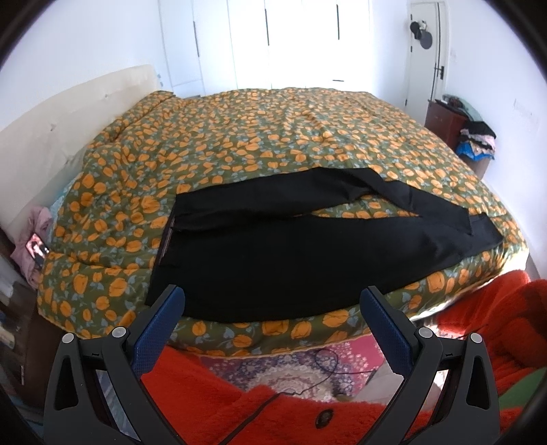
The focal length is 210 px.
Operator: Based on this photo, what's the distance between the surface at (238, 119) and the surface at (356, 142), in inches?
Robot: Approximately 24.7 in
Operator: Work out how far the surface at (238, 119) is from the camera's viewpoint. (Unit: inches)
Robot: Approximately 39.6 in
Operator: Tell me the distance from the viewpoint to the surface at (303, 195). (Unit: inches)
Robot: Approximately 20.0 in
